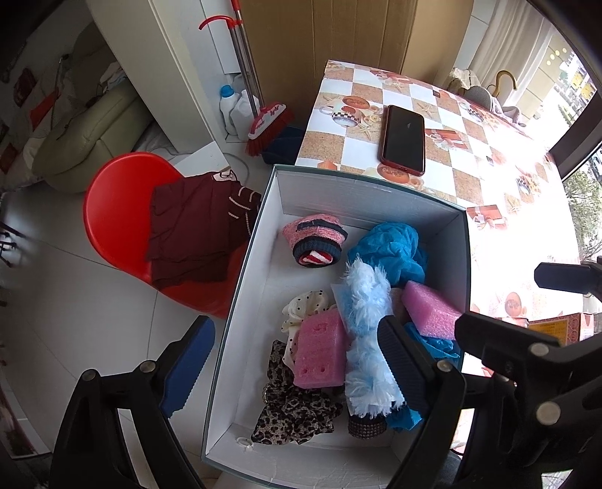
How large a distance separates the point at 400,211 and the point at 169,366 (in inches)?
9.58

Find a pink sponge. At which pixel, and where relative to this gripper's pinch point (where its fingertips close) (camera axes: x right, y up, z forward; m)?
[320, 350], offset (0.023, -0.049, 0.064)

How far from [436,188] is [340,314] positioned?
263mm

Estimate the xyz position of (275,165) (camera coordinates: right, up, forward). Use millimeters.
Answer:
(-19, 86, 206)

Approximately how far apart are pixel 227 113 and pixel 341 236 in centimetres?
99.1

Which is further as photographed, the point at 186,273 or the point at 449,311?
the point at 186,273

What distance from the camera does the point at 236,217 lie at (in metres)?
0.560

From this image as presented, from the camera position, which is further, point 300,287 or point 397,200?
point 300,287

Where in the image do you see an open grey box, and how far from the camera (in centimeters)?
(361,190), 21.7 centimeters

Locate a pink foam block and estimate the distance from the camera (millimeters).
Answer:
(429, 312), 157 millimeters

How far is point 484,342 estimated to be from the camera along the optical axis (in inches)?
2.49

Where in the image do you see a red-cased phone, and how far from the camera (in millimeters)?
[403,139], 320 millimeters

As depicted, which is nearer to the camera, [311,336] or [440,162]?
[311,336]

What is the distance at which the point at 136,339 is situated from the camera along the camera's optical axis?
814 millimetres

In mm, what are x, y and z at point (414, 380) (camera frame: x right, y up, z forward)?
(43, -45, 67)

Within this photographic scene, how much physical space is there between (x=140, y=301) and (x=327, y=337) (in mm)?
989

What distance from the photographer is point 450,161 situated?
31.6 centimetres

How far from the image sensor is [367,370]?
14.7 cm

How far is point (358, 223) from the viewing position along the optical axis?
0.278 metres

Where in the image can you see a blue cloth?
(391, 248)

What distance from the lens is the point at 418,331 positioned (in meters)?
0.165

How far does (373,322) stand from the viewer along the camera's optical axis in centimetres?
17.0

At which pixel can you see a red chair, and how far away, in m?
(117, 211), 0.438 m
